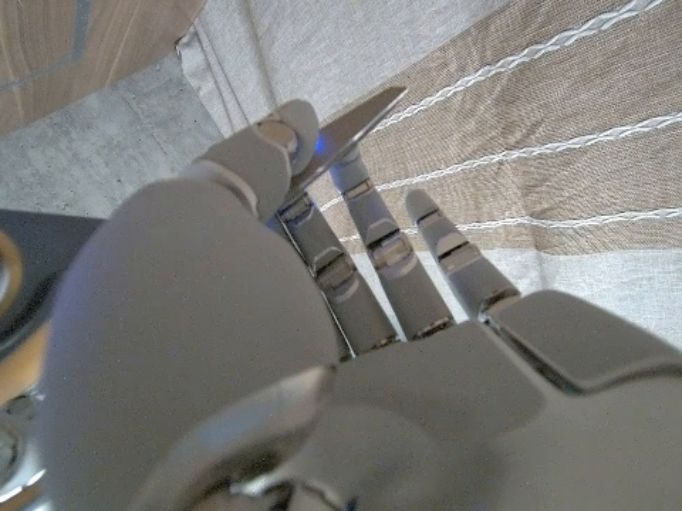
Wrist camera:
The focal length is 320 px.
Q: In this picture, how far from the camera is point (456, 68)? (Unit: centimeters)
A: 42.5 centimeters.
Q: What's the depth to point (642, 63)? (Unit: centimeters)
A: 30.8 centimeters.
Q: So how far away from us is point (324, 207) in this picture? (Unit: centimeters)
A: 80.8 centimeters.
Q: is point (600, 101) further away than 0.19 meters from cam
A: Yep.
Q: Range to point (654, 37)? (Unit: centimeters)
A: 29.4 centimeters.
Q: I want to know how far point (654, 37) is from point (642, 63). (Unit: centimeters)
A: 2.0 centimeters.
